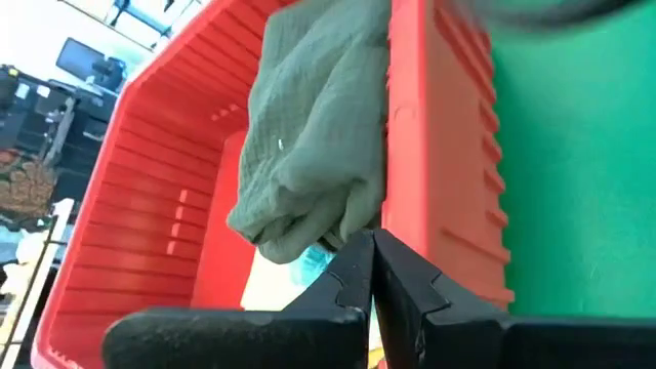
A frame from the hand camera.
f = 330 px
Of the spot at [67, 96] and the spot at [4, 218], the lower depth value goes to the spot at [4, 218].
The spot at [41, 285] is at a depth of 210 centimeters.
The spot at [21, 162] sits 255 centimeters from the camera.
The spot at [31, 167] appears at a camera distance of 258 centimeters.
